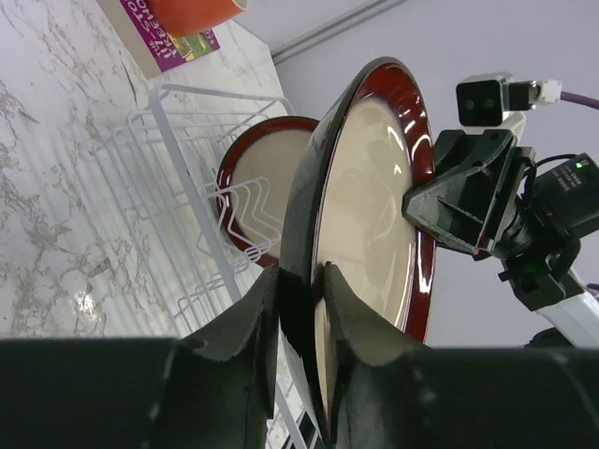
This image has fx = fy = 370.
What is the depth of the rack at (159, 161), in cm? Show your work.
Actual size ≈ 19.0 cm
Edge pixels: (117, 204), (278, 220)
Apparent size = √((278 - 117)² + (220 - 204)²) = 162 px
Distance = focal length · actual size / apparent size = 370 · 19.0 / 162 = 43.4 cm
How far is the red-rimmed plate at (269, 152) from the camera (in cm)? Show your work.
Actual size ≈ 17.2 cm
Edge pixels: (239, 248), (276, 118)
Apparent size = √((276 - 239)² + (248 - 118)²) = 135 px
Distance = focal length · actual size / apparent size = 370 · 17.2 / 135 = 47.1 cm
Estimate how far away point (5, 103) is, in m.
0.28
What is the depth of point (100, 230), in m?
0.33
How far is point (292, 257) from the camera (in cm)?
12.5
